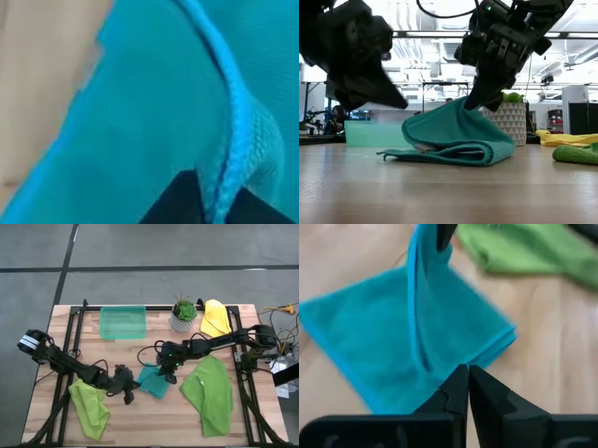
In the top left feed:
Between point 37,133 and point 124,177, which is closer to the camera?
point 124,177

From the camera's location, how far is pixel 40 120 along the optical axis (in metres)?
0.221

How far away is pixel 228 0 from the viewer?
0.195 meters

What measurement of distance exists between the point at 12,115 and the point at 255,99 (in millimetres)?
118

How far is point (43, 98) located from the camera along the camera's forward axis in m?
0.224

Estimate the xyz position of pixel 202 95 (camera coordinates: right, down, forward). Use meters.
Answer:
(0.021, -0.007, 0.184)

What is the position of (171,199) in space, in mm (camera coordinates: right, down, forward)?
(4, 16, 88)

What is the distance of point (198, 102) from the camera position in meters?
0.185

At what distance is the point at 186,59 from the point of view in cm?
19.2

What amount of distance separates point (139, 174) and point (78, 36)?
0.076 meters

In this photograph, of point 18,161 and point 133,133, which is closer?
point 133,133

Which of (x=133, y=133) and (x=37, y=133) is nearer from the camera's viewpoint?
(x=133, y=133)

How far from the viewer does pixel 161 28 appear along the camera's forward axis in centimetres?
20.0

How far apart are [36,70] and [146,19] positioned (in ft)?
0.203

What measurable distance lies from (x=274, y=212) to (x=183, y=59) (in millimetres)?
117

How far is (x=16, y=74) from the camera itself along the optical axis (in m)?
0.234

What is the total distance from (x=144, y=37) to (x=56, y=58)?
4.9 centimetres

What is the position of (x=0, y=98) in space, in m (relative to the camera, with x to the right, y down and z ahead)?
(-0.071, -0.007, 0.234)

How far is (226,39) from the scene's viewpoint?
0.190 metres

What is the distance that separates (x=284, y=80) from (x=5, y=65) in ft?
0.447

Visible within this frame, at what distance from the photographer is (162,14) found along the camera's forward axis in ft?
0.658
